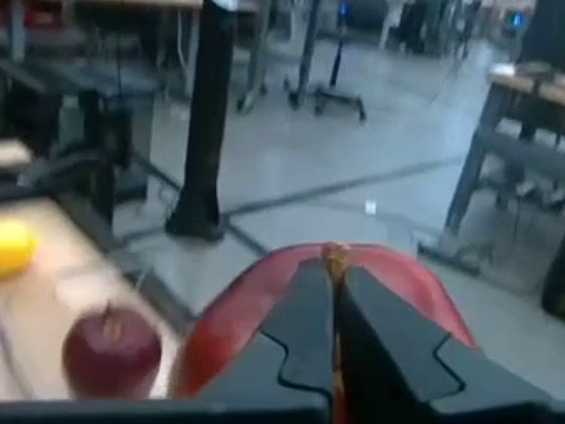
Distance from camera to the spot at pixel [417, 208]: does it exceed 2 m?
Answer: yes
Distance of the spot at pixel [68, 285] from camera < 1 m?
Answer: yes
The spot at pixel [547, 318] vs the spot at pixel [85, 192]: is the first one farther from the camera?
Answer: yes
